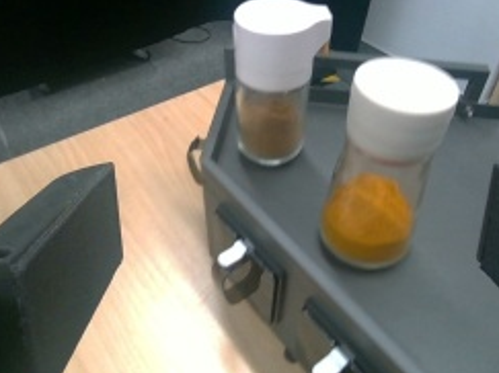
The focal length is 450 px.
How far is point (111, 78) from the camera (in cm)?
190.3
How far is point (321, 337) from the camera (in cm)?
30.3
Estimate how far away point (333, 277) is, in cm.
30.6
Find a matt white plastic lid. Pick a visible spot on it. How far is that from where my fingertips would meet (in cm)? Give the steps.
Where the fingertips would meet: pixel (295, 182), depth ≈ 11.2 cm
Matt white plastic lid: pixel (403, 89), depth ≈ 23.6 cm
Forward = object depth - fingertip depth = 23.6 - 11.2 = 12.4 cm
Right of the fingertips ≈ 6.7 cm
Down from the fingertips ≈ -4.2 cm
Straight-line distance = sqrt(forward^2 + right^2 + down^2) = sqrt(12.4^2 + 6.7^2 + (-4.2)^2) = 14.7 cm
